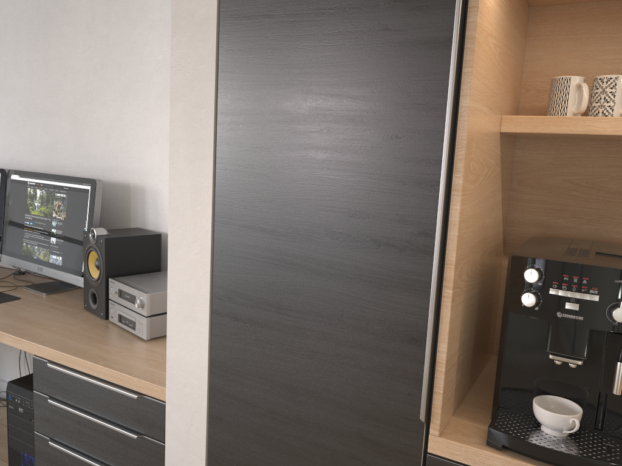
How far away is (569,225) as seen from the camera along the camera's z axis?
152 centimetres

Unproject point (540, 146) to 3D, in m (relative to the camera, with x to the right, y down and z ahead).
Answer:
(0.66, -0.25, 1.54)

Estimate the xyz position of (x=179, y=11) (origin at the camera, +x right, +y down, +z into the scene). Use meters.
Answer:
(-0.34, -0.56, 1.37)

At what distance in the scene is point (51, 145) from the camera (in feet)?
8.53

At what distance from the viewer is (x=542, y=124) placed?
4.26 feet

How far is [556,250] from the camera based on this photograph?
124 centimetres

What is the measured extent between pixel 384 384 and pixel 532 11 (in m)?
1.11

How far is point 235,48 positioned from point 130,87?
3.86 feet

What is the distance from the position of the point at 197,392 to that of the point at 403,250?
2.38 ft

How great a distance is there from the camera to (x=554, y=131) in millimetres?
1287

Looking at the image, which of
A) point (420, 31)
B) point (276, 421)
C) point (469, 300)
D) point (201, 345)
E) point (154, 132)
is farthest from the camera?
point (154, 132)

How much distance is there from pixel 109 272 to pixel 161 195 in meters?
0.40

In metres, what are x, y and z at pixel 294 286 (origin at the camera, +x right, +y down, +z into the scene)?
(-0.04, 0.13, 1.29)

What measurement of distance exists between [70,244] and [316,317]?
1.51 meters

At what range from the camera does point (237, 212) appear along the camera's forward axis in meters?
1.35

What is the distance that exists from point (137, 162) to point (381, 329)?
5.07ft

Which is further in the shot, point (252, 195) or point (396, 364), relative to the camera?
point (252, 195)

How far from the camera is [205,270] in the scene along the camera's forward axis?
1.42 meters

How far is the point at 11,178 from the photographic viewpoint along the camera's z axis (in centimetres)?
262

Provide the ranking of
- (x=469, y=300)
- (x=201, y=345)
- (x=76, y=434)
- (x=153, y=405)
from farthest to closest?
(x=76, y=434) > (x=153, y=405) > (x=201, y=345) > (x=469, y=300)

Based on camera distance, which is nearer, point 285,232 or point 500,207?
point 285,232

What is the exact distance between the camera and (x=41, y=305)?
2.25m

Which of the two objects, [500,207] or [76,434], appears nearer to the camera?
[500,207]
